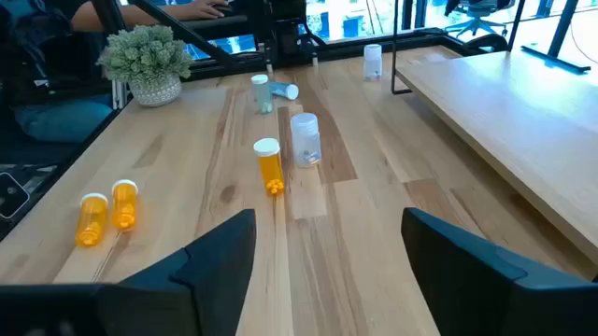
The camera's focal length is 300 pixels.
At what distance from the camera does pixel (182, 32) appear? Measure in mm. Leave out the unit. 658
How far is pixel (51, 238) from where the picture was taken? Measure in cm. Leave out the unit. 32.6
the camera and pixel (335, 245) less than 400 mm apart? yes
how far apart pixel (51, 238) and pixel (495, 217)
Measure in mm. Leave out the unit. 459
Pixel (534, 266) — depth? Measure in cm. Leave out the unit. 6.4
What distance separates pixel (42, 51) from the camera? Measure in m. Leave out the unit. 0.679
